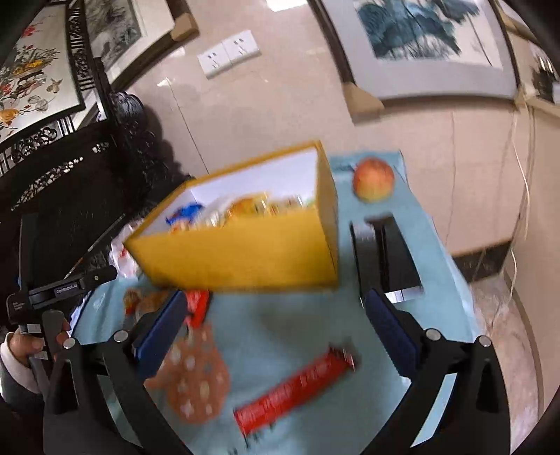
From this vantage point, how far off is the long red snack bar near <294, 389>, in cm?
around 15.1 centimetres
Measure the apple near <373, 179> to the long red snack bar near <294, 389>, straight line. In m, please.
around 0.318 metres
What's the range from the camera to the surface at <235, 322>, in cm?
around 25.6 centimetres
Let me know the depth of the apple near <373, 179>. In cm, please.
around 32.6 centimetres
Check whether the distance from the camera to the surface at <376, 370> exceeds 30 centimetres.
no
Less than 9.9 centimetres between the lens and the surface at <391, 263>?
no
